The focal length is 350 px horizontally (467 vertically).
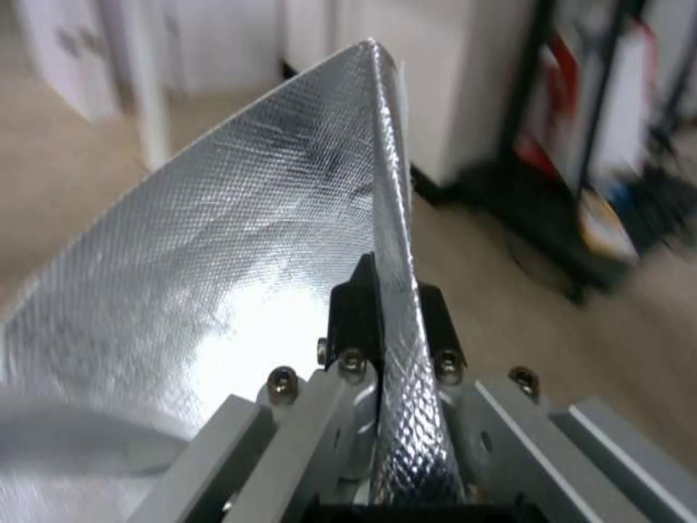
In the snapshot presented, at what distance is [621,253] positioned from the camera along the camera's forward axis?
0.74 metres

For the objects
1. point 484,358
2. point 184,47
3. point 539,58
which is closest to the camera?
point 484,358

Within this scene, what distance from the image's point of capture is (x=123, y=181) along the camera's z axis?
87.2 cm

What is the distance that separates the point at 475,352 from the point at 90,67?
119.2 centimetres

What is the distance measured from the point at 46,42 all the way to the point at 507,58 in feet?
4.43

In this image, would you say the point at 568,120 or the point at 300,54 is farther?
the point at 300,54

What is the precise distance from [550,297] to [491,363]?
242mm

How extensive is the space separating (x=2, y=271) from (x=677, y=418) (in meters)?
1.21

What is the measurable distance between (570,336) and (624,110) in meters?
0.40

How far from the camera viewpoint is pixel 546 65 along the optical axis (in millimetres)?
824

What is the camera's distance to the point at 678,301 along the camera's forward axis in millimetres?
808

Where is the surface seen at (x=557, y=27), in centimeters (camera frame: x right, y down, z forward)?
(46.9, -40.2, 78.2)

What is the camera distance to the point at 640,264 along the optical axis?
0.75 metres

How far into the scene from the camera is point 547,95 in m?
0.87

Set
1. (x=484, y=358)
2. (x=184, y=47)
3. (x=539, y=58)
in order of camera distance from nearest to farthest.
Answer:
1. (x=484, y=358)
2. (x=539, y=58)
3. (x=184, y=47)

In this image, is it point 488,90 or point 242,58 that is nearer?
point 488,90

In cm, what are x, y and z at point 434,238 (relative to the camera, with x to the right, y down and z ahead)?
(20.7, -4.7, 86.1)

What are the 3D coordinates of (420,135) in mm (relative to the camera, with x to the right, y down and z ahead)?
(188, -259, 941)

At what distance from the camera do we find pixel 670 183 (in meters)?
1.00

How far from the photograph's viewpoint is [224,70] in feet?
4.37

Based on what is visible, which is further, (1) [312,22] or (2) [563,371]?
(1) [312,22]

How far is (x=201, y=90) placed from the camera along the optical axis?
131.7cm

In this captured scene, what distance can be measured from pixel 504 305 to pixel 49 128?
127.1 centimetres
